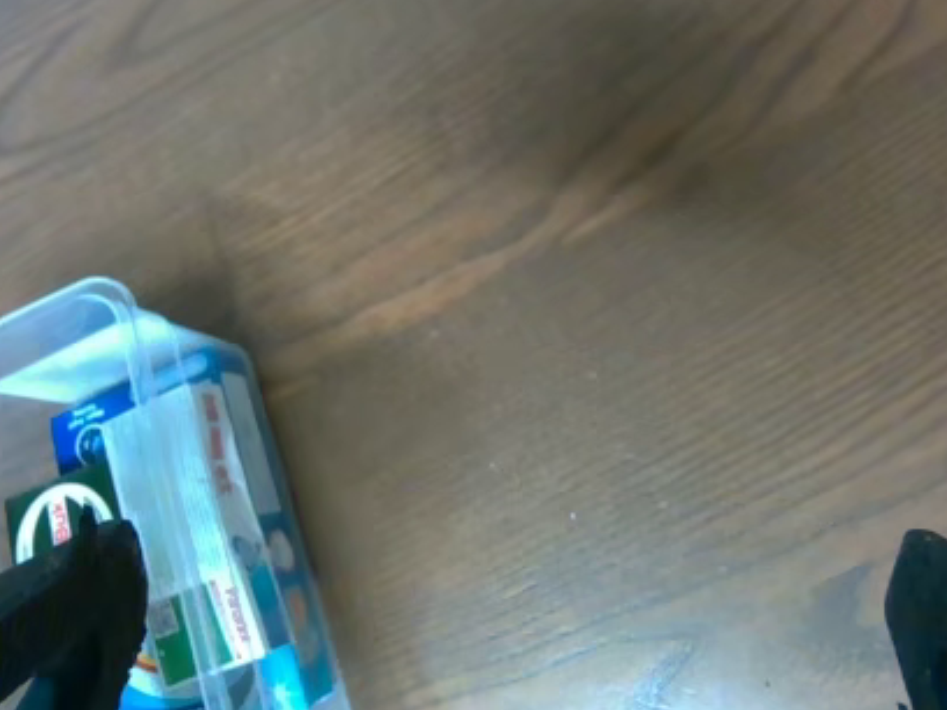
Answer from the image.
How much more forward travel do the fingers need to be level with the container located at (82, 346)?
about 0.215 m
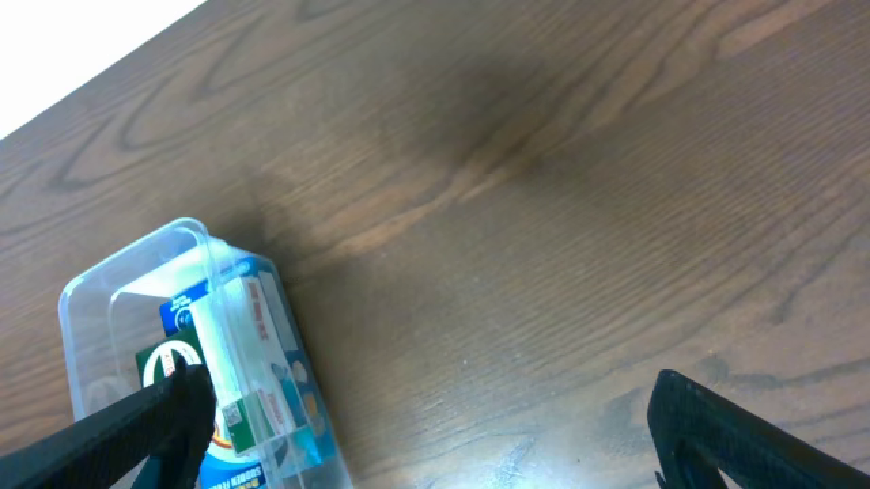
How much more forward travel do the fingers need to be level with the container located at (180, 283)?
about 0.220 m
